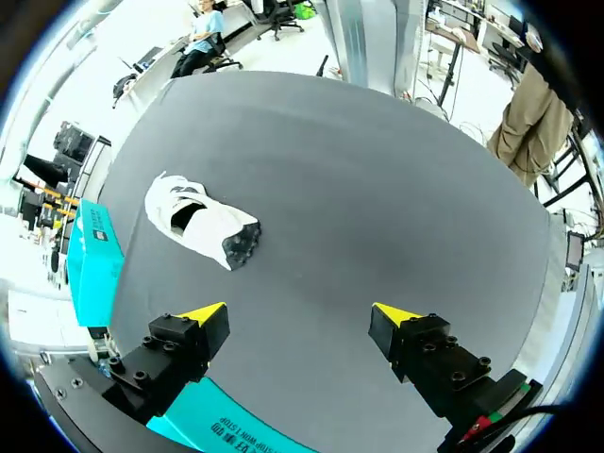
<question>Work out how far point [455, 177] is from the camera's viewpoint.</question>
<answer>248 millimeters</answer>
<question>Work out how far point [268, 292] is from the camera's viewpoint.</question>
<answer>282 millimeters</answer>
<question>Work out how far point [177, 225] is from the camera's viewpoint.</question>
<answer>288 millimeters</answer>
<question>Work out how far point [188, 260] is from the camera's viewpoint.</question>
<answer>331 millimeters</answer>
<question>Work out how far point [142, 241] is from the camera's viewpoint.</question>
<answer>384 millimeters</answer>
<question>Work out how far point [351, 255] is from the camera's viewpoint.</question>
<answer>266 millimeters</answer>
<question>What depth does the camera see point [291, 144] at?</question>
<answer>328 millimeters</answer>
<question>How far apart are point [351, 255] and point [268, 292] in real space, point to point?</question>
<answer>131 millimeters</answer>
